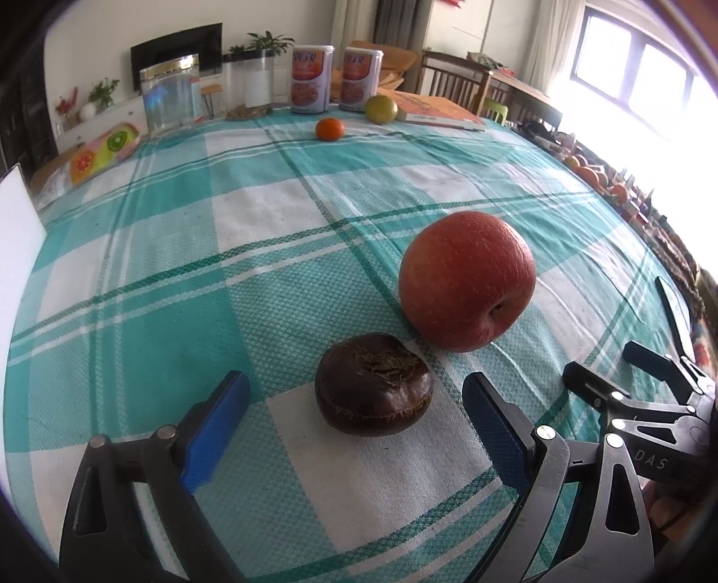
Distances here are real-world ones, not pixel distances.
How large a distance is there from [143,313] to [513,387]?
0.699 ft

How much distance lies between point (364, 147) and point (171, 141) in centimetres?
27.7

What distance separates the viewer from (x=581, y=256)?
225mm

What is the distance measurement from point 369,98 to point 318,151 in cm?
17.1

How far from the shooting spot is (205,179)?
0.717ft

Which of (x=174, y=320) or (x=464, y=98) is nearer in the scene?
(x=174, y=320)

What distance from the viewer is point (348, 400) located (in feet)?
0.306

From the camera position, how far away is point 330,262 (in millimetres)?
166

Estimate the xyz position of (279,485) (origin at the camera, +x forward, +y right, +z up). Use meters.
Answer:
(0.090, -0.031, -0.076)

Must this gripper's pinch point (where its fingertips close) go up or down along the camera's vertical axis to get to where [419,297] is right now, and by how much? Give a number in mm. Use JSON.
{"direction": "up", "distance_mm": 35}

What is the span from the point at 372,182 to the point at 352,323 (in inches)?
5.96

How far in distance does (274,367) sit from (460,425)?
0.298 feet

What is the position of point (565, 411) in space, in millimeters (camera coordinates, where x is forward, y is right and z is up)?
(118, 123, -67)

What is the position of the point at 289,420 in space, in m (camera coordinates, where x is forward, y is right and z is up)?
(0.108, -0.028, -0.053)

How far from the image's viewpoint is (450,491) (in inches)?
3.65

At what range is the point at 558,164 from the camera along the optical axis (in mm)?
454

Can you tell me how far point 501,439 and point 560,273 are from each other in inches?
7.74

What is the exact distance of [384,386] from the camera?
0.308 feet

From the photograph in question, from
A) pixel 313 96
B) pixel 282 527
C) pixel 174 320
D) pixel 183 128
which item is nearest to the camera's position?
pixel 282 527

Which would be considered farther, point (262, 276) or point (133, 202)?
point (133, 202)

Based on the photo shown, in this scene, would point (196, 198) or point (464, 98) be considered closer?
point (196, 198)

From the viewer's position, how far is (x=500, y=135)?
47.9cm

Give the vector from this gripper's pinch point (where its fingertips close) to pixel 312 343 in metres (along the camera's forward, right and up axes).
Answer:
(0.002, -0.021, 0.012)

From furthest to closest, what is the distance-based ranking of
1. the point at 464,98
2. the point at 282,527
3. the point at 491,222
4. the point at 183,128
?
the point at 464,98 → the point at 183,128 → the point at 491,222 → the point at 282,527

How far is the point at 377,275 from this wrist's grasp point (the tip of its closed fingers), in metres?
0.060

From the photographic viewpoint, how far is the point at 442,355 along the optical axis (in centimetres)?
13.4

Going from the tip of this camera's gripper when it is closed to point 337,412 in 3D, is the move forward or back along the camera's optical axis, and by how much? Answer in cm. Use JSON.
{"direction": "back", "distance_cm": 3.7}
